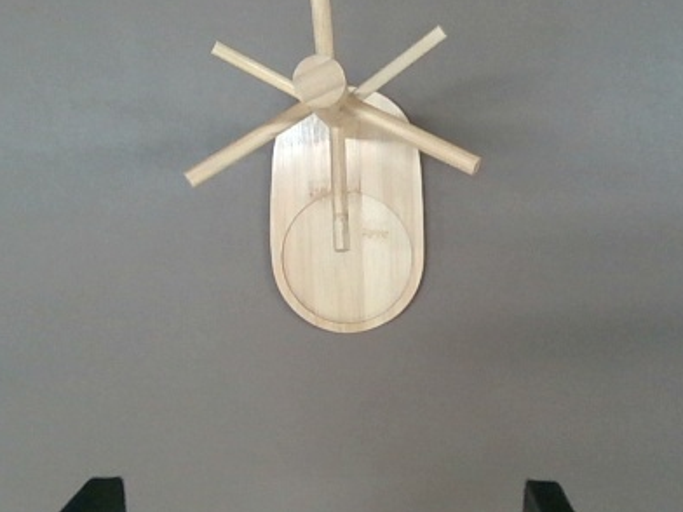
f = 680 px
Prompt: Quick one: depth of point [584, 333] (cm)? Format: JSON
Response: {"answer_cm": 61.8}

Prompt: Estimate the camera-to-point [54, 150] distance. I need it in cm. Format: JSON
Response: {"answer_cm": 62.0}

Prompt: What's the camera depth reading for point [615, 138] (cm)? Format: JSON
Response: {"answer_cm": 59.5}

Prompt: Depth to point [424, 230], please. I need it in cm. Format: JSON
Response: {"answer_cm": 61.2}

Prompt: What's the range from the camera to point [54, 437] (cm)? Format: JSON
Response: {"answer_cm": 65.4}

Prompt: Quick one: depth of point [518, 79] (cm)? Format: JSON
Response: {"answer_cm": 59.3}

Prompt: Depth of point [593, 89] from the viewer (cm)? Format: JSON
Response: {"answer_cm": 59.1}

